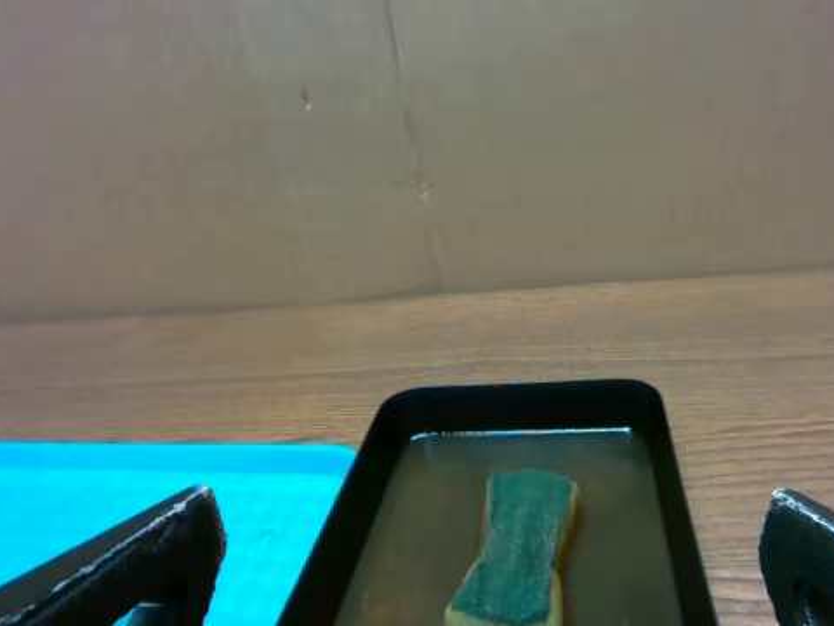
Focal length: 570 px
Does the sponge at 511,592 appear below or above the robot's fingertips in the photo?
below

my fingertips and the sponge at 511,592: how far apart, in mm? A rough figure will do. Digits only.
189

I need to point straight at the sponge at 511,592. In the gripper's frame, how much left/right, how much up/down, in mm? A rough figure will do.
10 to the right / 154 down

